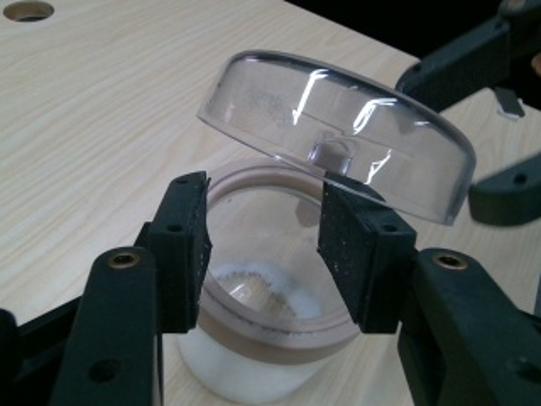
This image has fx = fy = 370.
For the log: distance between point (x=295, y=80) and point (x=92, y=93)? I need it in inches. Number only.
10.9

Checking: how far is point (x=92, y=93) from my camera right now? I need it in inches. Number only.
11.9

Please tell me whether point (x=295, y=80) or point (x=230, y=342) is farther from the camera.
point (x=230, y=342)

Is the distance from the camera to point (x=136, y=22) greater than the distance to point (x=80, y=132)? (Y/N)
Y

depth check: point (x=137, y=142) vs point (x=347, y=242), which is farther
point (x=137, y=142)

